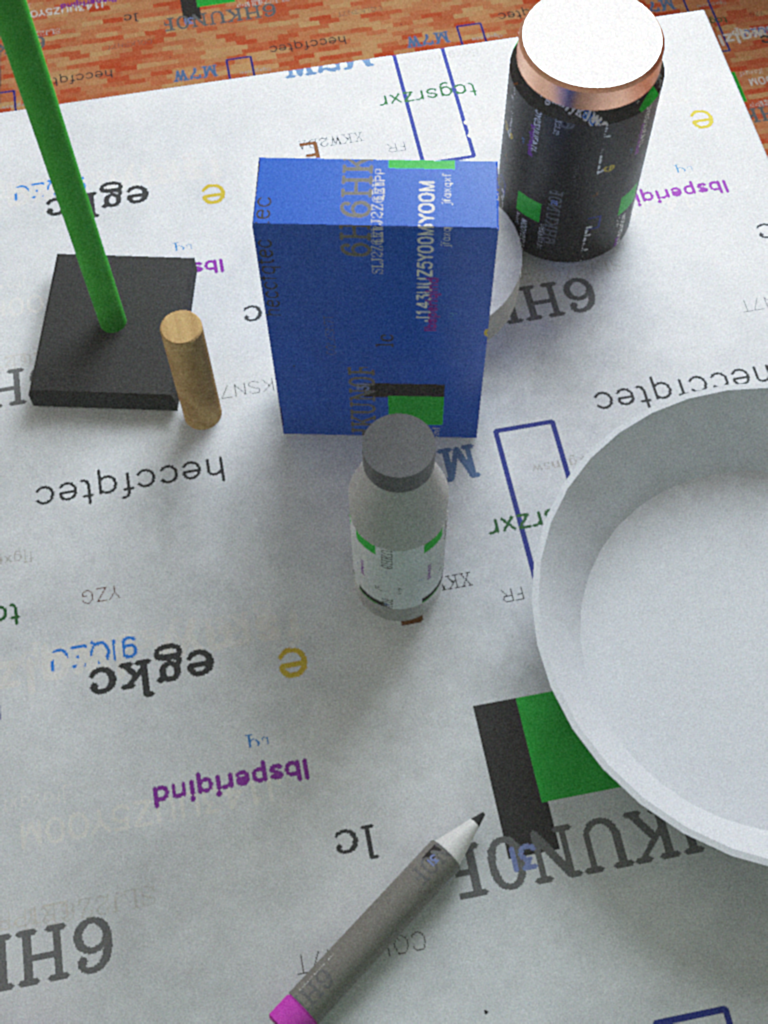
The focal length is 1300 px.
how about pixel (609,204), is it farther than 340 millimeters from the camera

Yes

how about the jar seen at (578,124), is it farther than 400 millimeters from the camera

Yes

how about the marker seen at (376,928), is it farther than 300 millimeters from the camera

Yes

